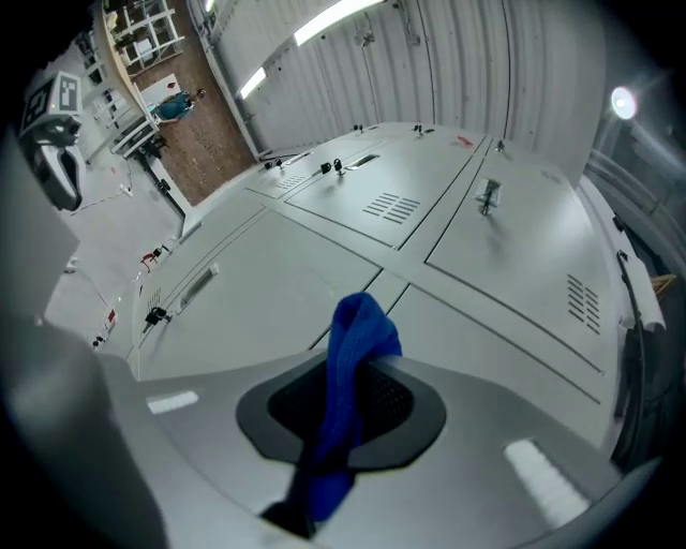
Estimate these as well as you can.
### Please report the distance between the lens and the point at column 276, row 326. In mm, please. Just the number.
151

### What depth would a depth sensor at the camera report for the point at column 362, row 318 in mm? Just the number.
93

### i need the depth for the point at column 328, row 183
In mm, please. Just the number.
309

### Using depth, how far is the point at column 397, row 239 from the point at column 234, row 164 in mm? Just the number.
4838

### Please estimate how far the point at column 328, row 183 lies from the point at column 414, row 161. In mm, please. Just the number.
204

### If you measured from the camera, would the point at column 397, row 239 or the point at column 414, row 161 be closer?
point at column 397, row 239

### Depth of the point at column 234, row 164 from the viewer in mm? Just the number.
3117

